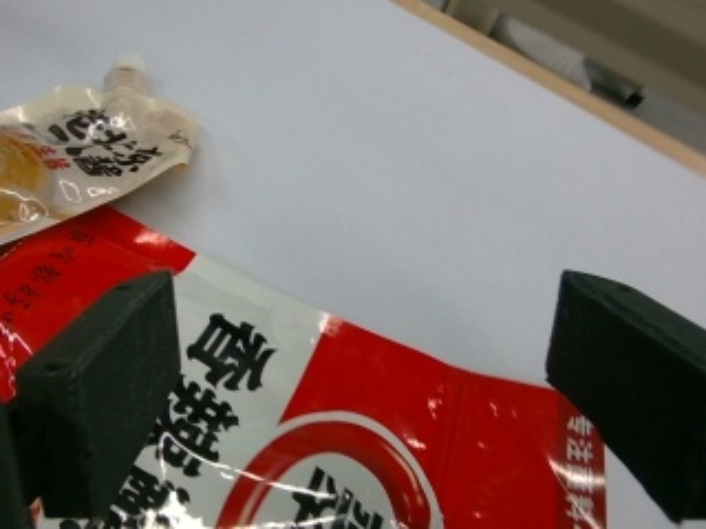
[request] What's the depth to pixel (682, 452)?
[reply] 73 millimetres
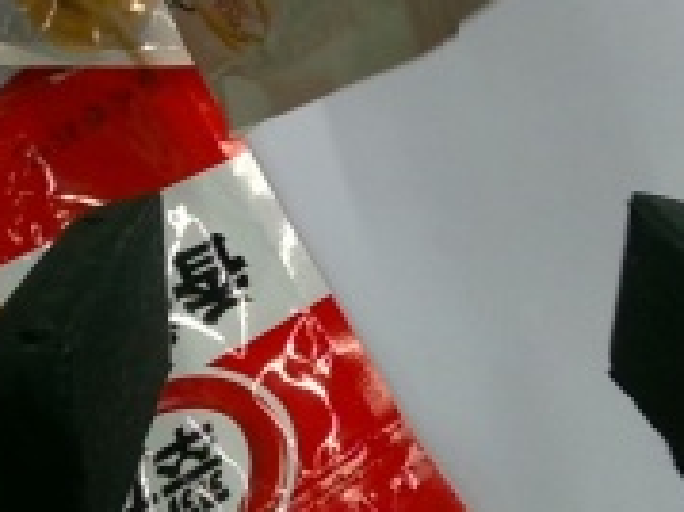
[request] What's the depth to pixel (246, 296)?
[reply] 280 millimetres
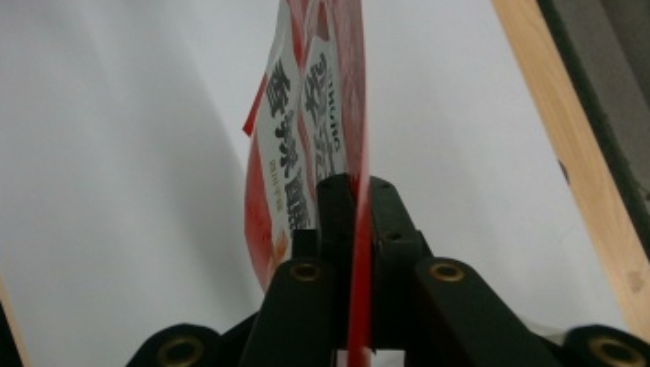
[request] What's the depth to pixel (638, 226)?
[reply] 1273 millimetres
